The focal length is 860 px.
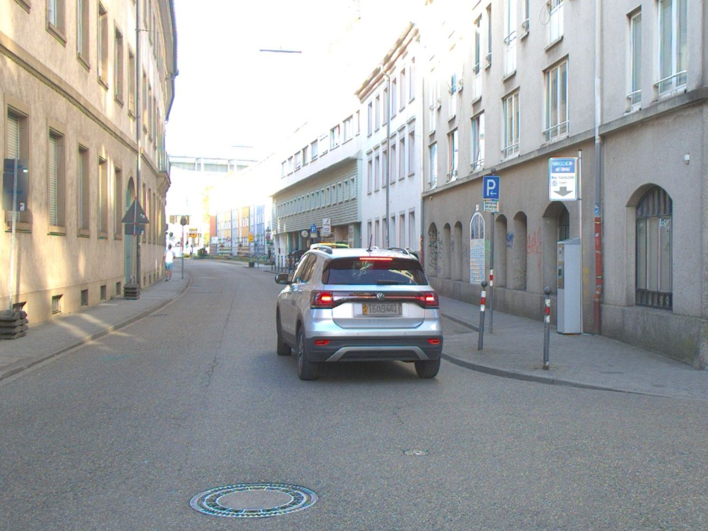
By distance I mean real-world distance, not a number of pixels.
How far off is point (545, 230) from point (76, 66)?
39.7ft

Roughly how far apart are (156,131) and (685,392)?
3497 cm

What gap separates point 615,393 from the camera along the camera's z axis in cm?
932

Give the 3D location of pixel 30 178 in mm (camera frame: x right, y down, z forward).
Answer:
(-6425, -1654, 17757)

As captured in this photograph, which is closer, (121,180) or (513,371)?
(513,371)

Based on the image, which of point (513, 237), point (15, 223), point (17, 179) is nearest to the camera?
point (17, 179)

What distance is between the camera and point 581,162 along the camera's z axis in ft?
50.3

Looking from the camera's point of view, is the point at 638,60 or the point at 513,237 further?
the point at 513,237

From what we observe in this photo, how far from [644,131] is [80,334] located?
34.9 ft

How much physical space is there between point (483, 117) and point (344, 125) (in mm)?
29911

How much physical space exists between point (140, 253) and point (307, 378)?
78.4ft

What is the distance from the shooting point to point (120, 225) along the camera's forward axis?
29.3 m

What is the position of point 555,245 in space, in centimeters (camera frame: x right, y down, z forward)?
(439, -42, 1855)

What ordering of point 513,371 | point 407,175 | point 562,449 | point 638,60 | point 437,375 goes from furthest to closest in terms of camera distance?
1. point 407,175
2. point 638,60
3. point 513,371
4. point 437,375
5. point 562,449

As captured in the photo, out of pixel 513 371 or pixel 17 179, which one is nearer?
pixel 513 371

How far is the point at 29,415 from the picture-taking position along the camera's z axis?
28.1 ft

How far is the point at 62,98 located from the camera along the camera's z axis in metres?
20.4

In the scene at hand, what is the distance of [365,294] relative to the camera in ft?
32.6

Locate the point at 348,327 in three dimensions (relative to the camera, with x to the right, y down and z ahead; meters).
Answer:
(-0.06, 0.68, 9.87)

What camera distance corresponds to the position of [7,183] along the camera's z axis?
51.5 feet

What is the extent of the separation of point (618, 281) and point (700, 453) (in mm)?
8624

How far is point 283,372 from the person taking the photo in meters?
10.6

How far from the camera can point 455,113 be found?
89.1ft
